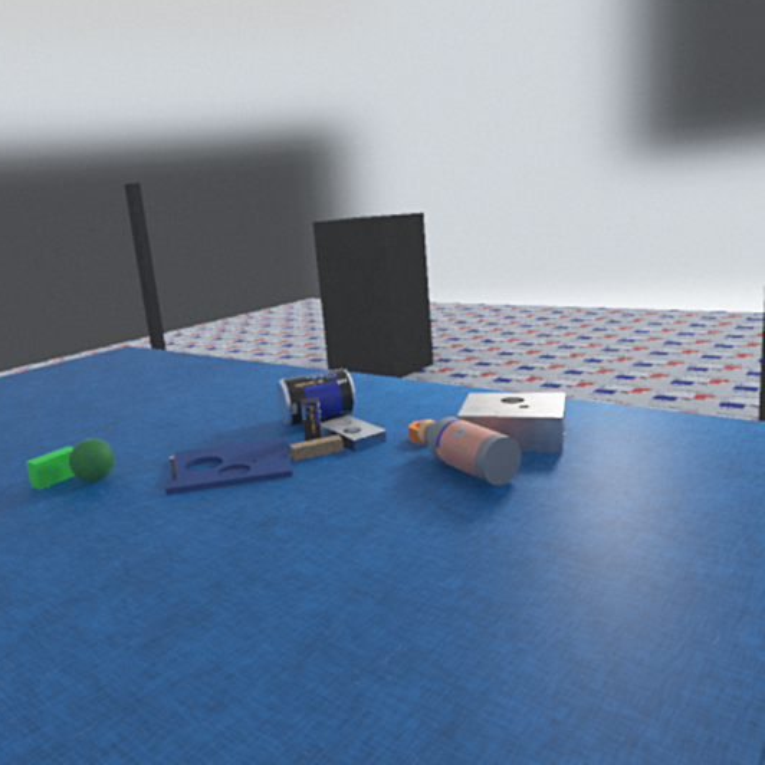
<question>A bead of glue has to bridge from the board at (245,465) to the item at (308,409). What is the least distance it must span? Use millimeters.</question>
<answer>25</answer>
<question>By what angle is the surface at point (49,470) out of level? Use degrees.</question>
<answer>90</answer>
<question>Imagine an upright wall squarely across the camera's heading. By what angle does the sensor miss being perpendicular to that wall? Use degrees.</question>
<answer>75</answer>
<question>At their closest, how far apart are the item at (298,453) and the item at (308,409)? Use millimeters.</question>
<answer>22</answer>
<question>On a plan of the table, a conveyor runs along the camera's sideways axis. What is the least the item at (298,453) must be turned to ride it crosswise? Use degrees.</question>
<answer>69</answer>
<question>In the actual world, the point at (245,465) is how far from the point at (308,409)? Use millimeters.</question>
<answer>121</answer>
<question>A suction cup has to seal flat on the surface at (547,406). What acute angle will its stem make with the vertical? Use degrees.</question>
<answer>0</answer>
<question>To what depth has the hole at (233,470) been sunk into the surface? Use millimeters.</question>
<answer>6</answer>
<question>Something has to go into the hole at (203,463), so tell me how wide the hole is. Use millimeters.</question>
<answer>52</answer>
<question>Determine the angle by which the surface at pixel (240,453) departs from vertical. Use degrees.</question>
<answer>90</answer>
